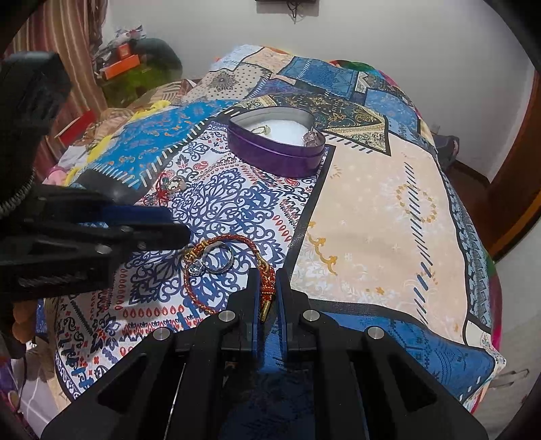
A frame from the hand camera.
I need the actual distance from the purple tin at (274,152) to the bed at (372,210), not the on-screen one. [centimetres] 10.1 centimeters
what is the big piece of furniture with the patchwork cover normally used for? it's normally used for sleeping or lying down on.
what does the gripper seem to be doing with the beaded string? it seems to be picking up or moving the beaded string over the patchwork cover.
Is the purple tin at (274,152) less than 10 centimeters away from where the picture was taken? No
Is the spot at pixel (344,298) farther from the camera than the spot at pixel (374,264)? No
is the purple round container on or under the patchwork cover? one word on
